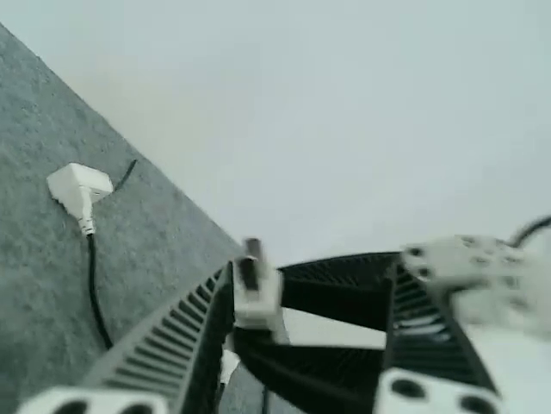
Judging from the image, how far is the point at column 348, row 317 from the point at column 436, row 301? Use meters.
Around 0.054 meters.

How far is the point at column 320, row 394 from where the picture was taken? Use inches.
Maybe 4.4 inches.

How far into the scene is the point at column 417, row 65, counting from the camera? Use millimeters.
Close to 521 millimeters.

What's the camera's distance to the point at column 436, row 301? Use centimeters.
The camera is 10.6 centimeters from the point at column 436, row 301.

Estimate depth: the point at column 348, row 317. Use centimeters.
15.5 centimeters, roughly.

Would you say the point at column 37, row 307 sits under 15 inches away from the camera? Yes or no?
Yes.

